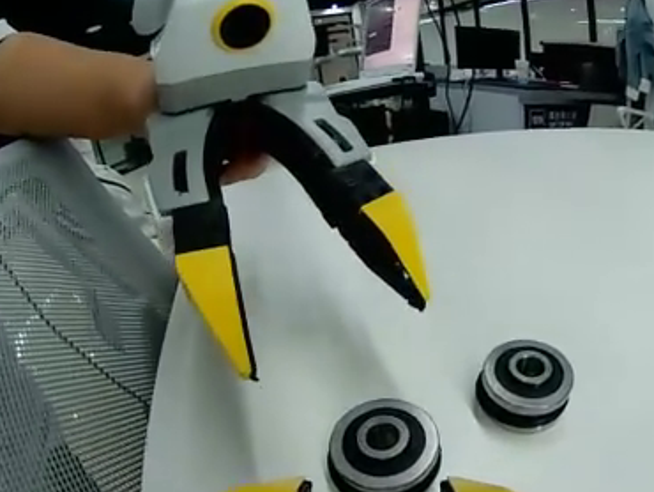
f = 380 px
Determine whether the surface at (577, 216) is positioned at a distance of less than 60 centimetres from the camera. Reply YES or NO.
YES
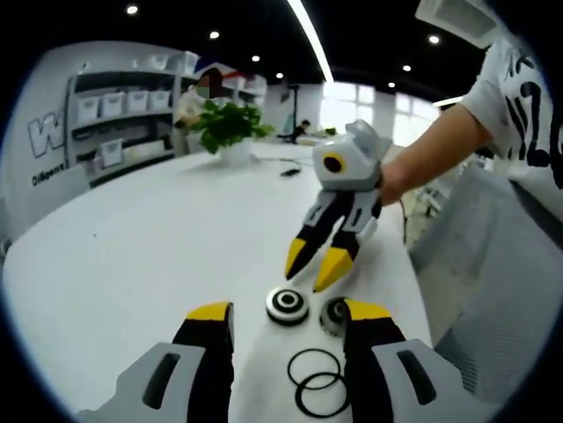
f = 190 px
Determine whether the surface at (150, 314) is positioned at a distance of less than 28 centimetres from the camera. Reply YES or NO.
YES
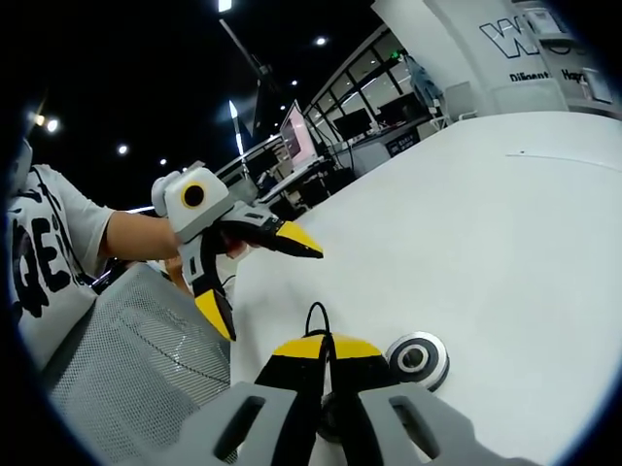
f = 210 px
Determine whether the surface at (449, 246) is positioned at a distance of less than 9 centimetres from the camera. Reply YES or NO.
NO
